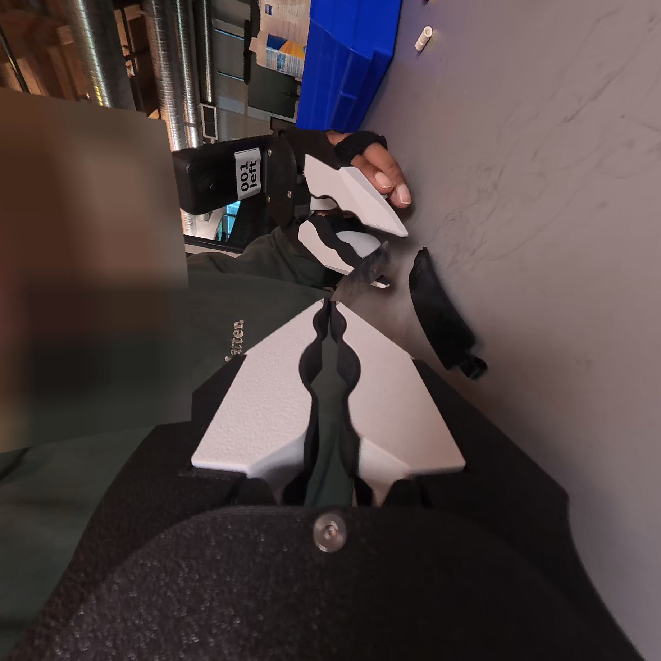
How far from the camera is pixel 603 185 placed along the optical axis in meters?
0.097

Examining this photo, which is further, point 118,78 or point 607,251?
point 118,78

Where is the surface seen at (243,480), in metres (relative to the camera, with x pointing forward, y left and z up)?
(0.062, 0.019, -0.032)

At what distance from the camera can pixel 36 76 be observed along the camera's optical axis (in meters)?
2.796

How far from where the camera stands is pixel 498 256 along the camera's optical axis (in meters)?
0.138

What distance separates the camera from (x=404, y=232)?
186mm

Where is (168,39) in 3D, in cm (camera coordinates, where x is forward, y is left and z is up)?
(401.0, 224.8, 404.9)

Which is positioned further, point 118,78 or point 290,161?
point 118,78

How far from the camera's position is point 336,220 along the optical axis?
0.868 ft

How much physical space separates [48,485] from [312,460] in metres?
0.238

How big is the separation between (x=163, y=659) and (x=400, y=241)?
0.260 m

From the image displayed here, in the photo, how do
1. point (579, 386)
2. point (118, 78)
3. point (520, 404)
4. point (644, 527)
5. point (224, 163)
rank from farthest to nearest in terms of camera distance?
point (118, 78) > point (224, 163) > point (520, 404) > point (579, 386) > point (644, 527)

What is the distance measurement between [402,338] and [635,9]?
178 millimetres

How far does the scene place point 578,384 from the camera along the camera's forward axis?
0.096 m

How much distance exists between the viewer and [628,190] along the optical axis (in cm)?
9.0

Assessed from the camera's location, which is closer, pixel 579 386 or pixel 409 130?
pixel 579 386

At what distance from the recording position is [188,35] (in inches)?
170.07

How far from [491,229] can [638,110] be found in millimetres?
61

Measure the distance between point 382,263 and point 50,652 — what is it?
0.205 m

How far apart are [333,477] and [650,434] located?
0.253 meters

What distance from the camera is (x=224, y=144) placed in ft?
0.756

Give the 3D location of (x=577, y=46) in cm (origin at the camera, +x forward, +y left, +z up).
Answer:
(11.3, -9.7, 11.2)

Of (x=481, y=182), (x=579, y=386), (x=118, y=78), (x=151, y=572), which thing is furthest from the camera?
(x=118, y=78)
